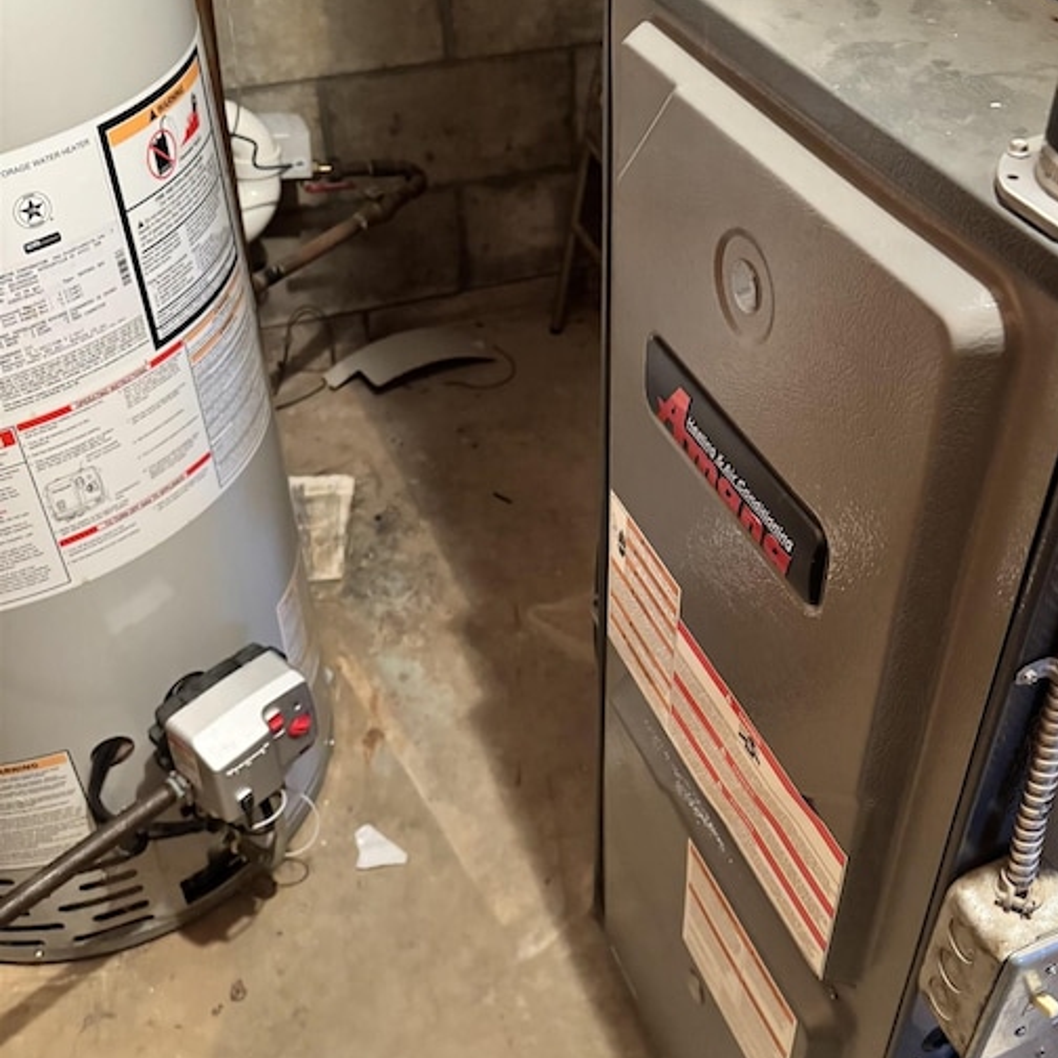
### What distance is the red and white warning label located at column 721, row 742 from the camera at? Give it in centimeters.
109.7

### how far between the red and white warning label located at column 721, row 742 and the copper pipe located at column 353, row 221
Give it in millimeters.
1142

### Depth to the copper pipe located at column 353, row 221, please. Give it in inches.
80.9

